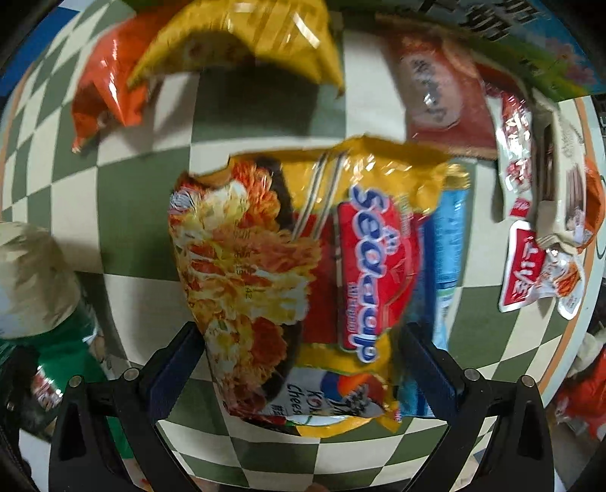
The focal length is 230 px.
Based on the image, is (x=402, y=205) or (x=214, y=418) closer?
(x=402, y=205)

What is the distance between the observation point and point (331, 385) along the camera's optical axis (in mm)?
88

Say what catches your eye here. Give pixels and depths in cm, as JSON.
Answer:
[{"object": "yellow noodle packet", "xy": [303, 265], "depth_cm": 8.7}, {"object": "blue packet", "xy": [447, 246], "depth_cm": 8.8}, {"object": "red sausage pack", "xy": [436, 95], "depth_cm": 7.7}]

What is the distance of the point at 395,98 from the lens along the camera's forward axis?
8.2cm

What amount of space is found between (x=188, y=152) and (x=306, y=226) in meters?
0.063

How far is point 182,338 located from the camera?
0.304 ft

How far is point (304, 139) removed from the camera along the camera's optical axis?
8.9cm

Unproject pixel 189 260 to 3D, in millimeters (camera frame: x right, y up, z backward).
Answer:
(-45, -1, -87)

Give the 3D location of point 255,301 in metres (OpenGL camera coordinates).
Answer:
(-0.018, -0.018, -0.089)

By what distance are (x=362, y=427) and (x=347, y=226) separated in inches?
5.70

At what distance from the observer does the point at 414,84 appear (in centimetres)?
7.7

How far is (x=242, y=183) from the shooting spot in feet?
0.283

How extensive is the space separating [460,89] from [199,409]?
0.823ft

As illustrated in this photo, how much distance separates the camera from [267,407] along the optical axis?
0.091 metres

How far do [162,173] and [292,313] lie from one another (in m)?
0.086

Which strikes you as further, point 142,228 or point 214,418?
point 214,418

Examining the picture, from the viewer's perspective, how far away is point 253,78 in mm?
82
